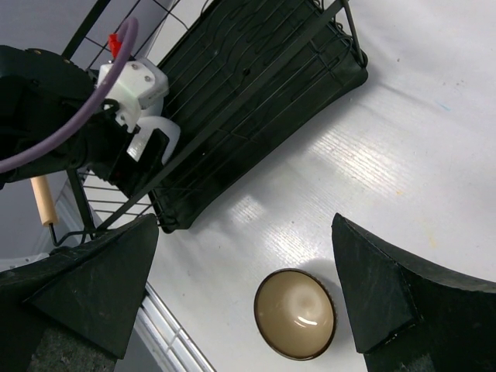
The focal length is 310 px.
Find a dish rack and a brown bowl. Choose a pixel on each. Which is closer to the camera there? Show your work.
Dish rack: pixel (269, 50), depth ≈ 49.1 cm
Brown bowl: pixel (295, 314), depth ≈ 43.3 cm
Comparison: 43.3 < 49.1
Answer: brown bowl
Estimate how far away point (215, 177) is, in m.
0.508
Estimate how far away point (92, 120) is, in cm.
32.2
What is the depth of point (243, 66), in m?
0.514
